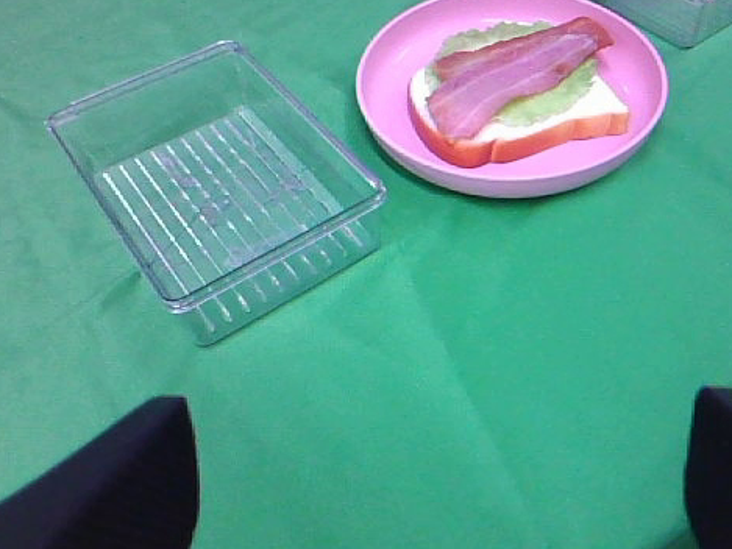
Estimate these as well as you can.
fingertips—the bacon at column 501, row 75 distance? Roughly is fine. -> approximately 43 centimetres
